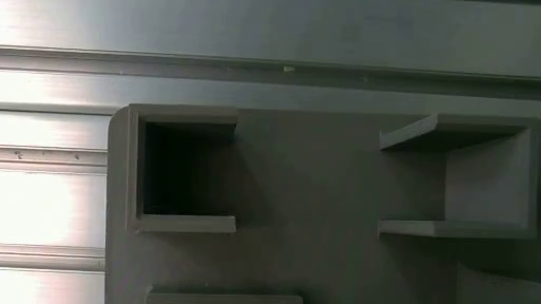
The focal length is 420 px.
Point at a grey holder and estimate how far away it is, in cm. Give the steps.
Location: (490, 152)
Edge pixels: (457, 237), (459, 118)
Size in pixels = √((459 - 457)² + (237 - 118)²) = 119 px
Physical size ≈ 3.7 cm
Distance = focal length · physical size / size in pixels = 420 · 3.7 / 119 = 13.1 cm
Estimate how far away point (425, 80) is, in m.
0.172
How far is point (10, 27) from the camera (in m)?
0.166
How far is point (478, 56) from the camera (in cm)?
17.1
